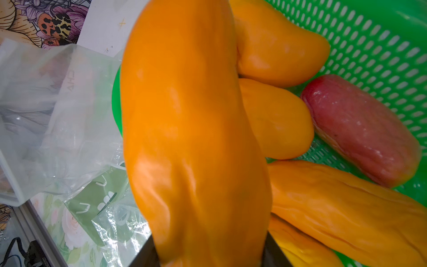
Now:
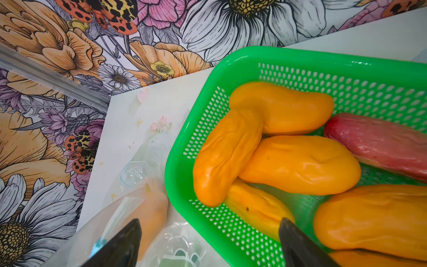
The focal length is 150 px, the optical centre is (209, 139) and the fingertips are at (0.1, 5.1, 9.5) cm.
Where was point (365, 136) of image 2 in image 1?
[339, 108]
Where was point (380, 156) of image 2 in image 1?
[341, 136]
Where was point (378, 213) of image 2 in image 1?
[301, 188]
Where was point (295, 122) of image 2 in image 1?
[274, 69]
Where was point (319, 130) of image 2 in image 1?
[296, 87]
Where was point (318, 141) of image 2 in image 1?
[281, 96]
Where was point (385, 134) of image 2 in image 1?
[361, 112]
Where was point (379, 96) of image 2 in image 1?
[377, 53]
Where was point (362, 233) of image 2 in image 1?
[279, 201]
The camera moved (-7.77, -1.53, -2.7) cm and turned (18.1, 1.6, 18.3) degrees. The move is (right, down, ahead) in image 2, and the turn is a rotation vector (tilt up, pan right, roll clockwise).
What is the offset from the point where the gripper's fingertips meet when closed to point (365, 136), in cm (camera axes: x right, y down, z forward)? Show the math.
Same point in image 1: (339, 108)
Lens distortion: small
Without the rotation = (339, 108) rotated by (-18.1, -1.6, -18.3) degrees = (318, 120)
Disparity in x = 318 - 365 = -47 px
Pixels from centre = 318 - 209 = 109 px
Depth = (focal length * move right - pixels from centre * move ahead) / disparity = (150 * (-7.77) - 109 * (-2.7)) / (-47) = (-1165.5 - (-294.3)) / (-47) = -871.2 / (-47) = 18.5 cm
Right of the camera: about 19.4 cm
Down from the camera: about -0.4 cm
From the fingertips = (right, down, depth) - fingertips = (19.4, -0.4, 18.5) - (0.1, 5.1, 9.5) = (19.3, -5.5, 9.0) cm
If I closed now, would that point be between the fingertips? no
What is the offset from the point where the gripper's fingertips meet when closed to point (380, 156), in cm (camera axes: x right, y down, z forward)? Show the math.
Same point in image 1: (341, 136)
Lens distortion: small
Without the rotation = (341, 136) rotated by (-18.1, -1.6, -18.3) degrees = (334, 142)
Disparity in x = 334 - 380 = -46 px
Pixels from centre = 334 - 209 = 125 px
Depth = (focal length * move right - pixels from centre * move ahead) / disparity = (150 * (-7.77) - 125 * (-2.7)) / (-46) = (-1165.5 - (-337.5)) / (-46) = -828 / (-46) = 18.0 cm
Right of the camera: about 20.7 cm
Down from the camera: about 1.9 cm
From the fingertips = (right, down, depth) - fingertips = (20.7, 1.9, 18.0) - (0.1, 5.1, 9.5) = (20.6, -3.2, 8.5) cm
If I closed now, would that point be between the fingertips? no
